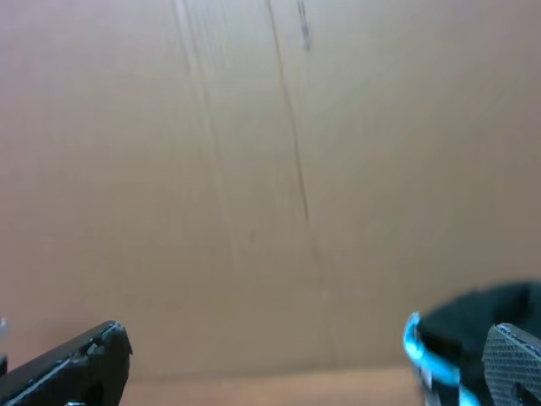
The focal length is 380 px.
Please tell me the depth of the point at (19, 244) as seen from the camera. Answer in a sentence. It's about 777 millimetres away.
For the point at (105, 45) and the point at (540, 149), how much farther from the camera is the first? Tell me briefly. Close to 132 millimetres.
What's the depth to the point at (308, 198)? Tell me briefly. 628 millimetres, roughly.
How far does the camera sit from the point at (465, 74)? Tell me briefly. 536 millimetres.
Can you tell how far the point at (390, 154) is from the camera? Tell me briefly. About 583 millimetres from the camera.
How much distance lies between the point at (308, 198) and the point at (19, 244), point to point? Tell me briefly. About 571 millimetres apart.
